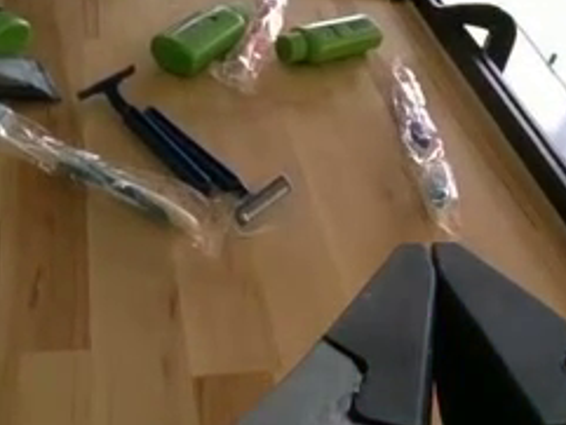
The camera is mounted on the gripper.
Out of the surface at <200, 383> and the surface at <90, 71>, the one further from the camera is the surface at <90, 71>.
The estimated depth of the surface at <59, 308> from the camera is 378mm.
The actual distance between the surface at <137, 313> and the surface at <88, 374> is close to 41mm.
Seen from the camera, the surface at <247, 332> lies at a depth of 392mm.
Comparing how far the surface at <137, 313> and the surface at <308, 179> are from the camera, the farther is the surface at <308, 179>.
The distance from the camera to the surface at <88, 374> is 356mm.
